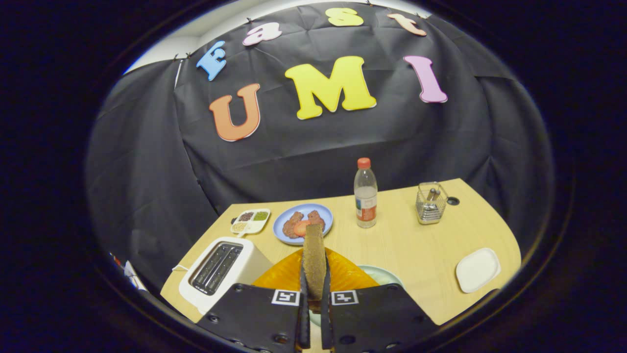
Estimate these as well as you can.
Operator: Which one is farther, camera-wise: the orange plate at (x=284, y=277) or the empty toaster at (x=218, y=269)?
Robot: empty toaster
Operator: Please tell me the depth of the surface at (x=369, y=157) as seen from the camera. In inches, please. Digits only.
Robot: 27.7
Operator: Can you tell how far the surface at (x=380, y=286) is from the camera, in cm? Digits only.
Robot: 6.1
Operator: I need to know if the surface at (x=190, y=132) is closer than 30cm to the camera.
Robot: nope
